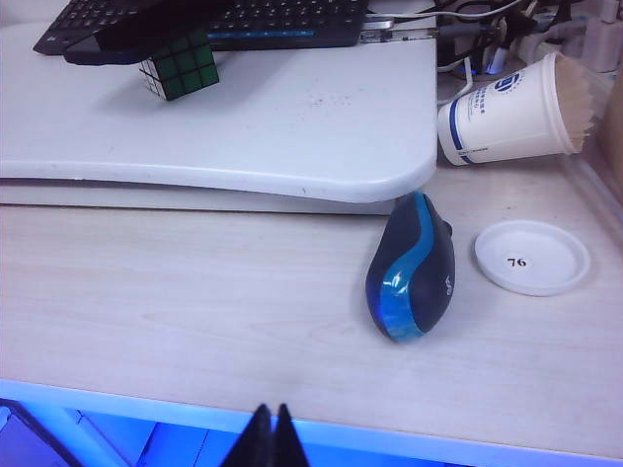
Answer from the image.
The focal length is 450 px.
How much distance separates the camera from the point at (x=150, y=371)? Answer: 0.271 m
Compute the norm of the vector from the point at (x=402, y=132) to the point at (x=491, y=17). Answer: 0.304 m
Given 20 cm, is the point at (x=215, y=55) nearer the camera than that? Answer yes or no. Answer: no
